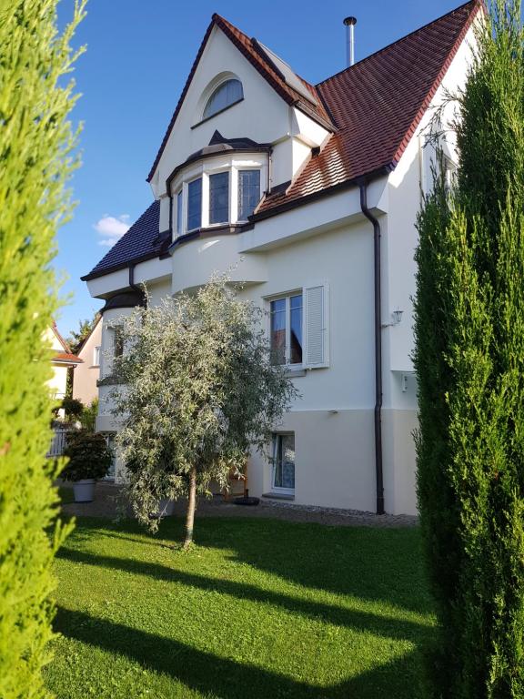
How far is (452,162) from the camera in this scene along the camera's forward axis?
12.3m

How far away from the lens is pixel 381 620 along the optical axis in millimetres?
5465

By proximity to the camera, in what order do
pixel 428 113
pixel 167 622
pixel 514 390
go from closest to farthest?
pixel 514 390 → pixel 167 622 → pixel 428 113

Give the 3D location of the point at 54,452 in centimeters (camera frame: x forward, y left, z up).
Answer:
(2219, 831, -413)

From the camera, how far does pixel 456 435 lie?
334cm

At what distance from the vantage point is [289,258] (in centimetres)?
1327

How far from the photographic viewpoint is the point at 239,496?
43.6ft

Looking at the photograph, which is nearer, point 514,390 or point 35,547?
point 35,547

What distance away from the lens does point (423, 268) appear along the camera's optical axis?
3900 millimetres

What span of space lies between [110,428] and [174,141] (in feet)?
30.5

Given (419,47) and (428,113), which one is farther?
(419,47)

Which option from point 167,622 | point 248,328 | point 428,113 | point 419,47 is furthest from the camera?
point 419,47

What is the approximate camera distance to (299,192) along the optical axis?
42.2 ft

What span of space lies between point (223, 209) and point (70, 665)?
11430 millimetres

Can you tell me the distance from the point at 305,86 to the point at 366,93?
1.96 metres

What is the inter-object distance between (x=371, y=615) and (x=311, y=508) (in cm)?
614

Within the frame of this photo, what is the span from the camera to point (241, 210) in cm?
1410

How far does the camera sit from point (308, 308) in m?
12.6

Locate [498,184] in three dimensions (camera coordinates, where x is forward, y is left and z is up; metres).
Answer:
(3.75, -1.60, 1.12)

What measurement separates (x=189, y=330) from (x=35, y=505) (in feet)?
20.5

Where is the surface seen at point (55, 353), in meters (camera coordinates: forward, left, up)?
(2.41, 0.89, -0.02)

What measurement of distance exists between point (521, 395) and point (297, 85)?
46.0 feet

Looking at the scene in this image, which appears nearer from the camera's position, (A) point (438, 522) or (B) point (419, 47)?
(A) point (438, 522)
